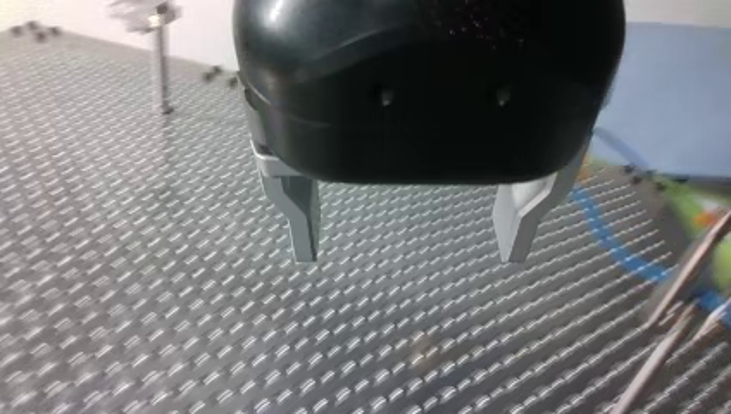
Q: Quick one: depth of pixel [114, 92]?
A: Around 55.6cm.
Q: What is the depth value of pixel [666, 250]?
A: 50.2cm.
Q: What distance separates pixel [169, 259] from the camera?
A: 35.6cm from the camera.
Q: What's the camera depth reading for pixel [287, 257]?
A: Close to 38.0cm.
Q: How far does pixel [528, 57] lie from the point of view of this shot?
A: I'd estimate 7.6cm.
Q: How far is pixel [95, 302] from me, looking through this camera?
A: I'd say 31.3cm.
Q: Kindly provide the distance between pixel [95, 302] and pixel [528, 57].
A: Roughly 31.0cm in a straight line.
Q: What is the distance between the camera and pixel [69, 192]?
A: Somewhere near 39.8cm.
